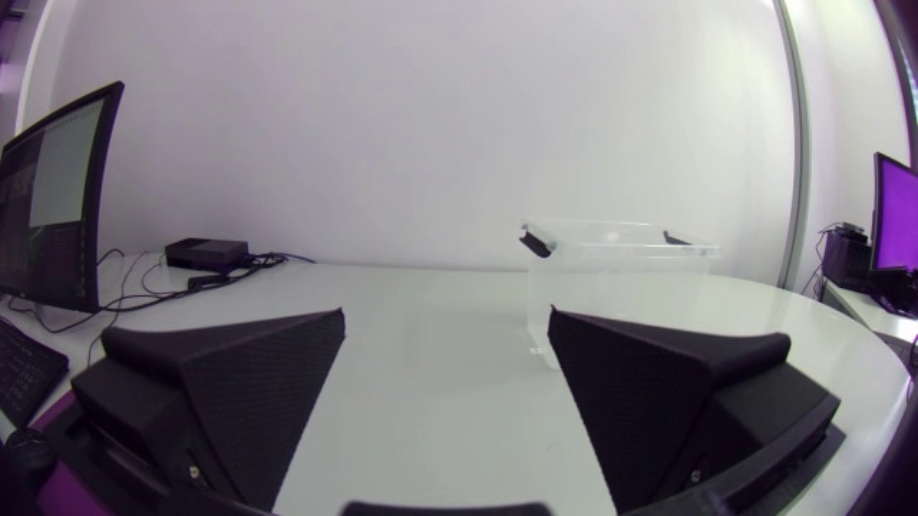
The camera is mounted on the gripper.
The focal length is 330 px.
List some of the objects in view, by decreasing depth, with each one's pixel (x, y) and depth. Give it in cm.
black box: [221, 257], 64.5 cm
clear plastic bin: [636, 273], 34.8 cm

